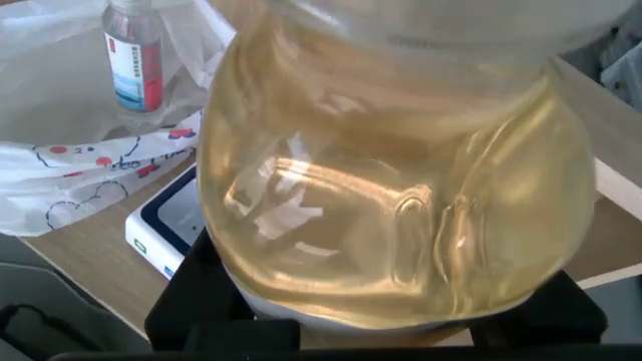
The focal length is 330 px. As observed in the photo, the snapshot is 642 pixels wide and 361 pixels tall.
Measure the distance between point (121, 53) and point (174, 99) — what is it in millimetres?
104

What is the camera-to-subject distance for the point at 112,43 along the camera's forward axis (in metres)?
0.352

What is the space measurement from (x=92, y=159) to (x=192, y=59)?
207 millimetres

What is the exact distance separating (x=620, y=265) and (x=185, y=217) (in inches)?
21.19

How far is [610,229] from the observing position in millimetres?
444

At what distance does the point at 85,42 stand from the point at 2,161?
0.611 ft

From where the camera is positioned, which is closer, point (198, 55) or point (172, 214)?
point (172, 214)

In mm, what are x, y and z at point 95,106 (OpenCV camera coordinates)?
(-305, -101, 440)

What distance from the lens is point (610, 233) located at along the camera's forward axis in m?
0.442

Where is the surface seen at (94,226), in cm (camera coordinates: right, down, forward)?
(-26.2, 5.3, 37.8)

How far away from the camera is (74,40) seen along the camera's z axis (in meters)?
0.397

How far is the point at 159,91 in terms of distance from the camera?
0.423 m

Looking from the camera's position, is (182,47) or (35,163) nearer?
(35,163)

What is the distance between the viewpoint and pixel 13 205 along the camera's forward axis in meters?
0.344

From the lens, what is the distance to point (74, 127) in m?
0.419

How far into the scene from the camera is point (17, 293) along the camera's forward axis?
87.2cm

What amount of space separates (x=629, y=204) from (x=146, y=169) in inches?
21.43

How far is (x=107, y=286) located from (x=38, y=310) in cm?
77.1

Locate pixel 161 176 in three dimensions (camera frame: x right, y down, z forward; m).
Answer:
(-0.212, -0.005, 0.434)

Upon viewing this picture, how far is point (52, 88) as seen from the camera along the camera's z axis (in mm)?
407
